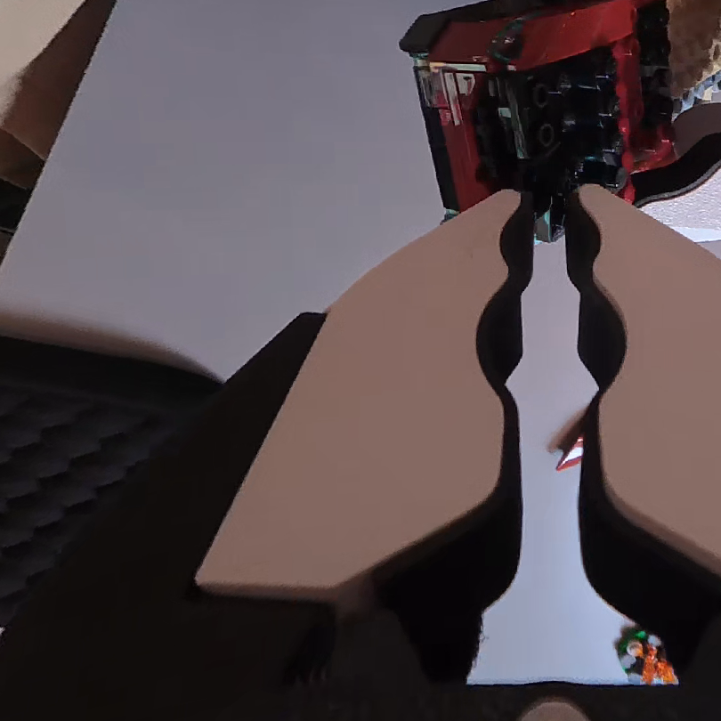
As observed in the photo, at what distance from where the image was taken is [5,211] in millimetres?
398

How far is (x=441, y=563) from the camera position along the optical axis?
0.235 ft

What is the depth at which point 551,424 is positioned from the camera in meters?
0.33

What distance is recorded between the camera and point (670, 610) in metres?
0.07

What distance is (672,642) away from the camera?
0.241 feet

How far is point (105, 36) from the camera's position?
0.943ft

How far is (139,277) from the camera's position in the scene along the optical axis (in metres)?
0.33

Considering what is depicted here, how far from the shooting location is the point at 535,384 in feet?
1.04

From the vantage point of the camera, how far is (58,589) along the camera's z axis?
7.7 centimetres
